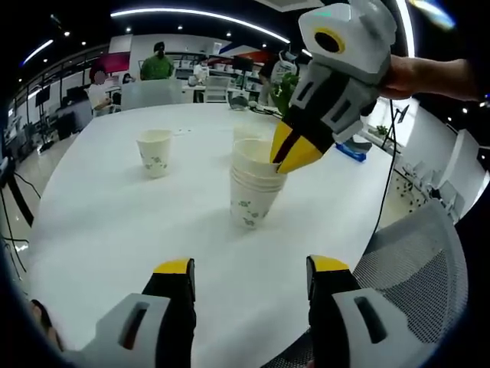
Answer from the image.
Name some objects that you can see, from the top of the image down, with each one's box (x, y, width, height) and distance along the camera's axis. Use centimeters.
- black computer monitor: [233, 56, 20, 15], 333.8 cm
- green potted plant: [271, 73, 28, 43], 73.7 cm
- white office chair: [204, 77, 27, 26], 269.4 cm
- white office chair: [121, 79, 62, 31], 78.6 cm
- green potted plant: [376, 125, 12, 13], 287.4 cm
- blue object: [335, 143, 32, 20], 65.0 cm

